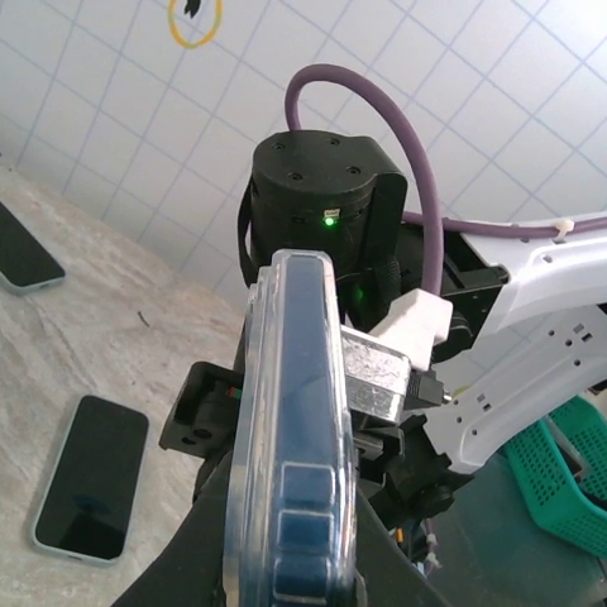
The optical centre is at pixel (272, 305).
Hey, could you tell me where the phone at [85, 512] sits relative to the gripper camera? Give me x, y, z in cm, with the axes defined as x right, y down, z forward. (-15.0, 16.5, 39.4)
